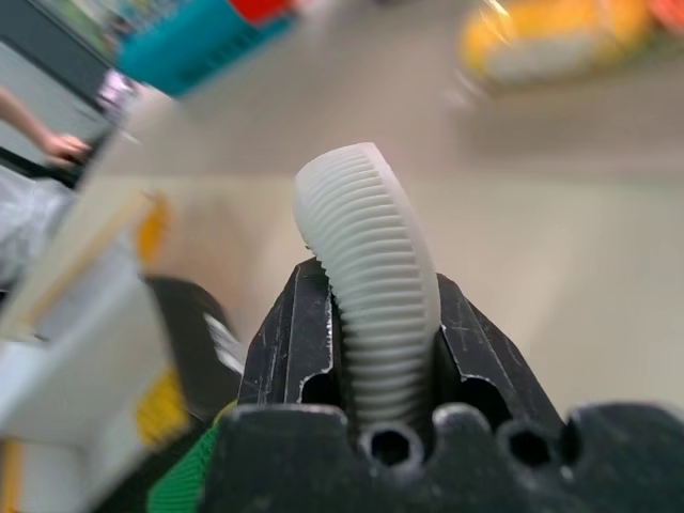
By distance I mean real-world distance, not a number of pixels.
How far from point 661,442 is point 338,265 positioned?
0.160ft

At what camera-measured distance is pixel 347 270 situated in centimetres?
6.7

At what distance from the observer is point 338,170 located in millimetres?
74

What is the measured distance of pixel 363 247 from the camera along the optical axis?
0.067 m

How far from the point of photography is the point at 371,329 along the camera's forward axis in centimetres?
6.5

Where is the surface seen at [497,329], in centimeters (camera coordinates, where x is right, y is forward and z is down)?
(2.6, 6.7, 1.2)

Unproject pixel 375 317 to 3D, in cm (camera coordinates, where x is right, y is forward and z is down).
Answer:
(0.6, 6.5, 1.0)

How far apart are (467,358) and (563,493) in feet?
0.063

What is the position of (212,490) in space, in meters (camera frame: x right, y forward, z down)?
(-0.015, 0.049, 0.028)

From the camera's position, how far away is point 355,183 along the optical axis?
0.233 ft

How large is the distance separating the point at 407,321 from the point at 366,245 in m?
0.013

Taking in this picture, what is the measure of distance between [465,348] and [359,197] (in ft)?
0.095

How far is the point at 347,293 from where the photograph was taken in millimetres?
67

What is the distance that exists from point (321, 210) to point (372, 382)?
0.097 feet

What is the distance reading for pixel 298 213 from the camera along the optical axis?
7.8cm

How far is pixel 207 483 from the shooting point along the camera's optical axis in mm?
50

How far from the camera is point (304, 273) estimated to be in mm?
75
